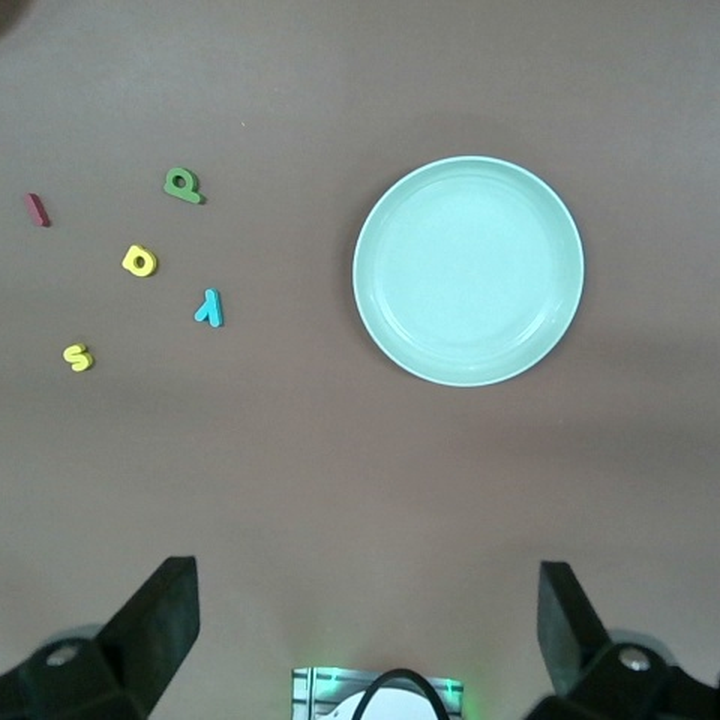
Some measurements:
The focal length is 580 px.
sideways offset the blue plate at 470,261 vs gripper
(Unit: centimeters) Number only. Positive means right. +6.6
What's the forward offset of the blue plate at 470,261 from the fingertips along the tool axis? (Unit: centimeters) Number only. 36.8
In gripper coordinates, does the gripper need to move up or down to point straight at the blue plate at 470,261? up
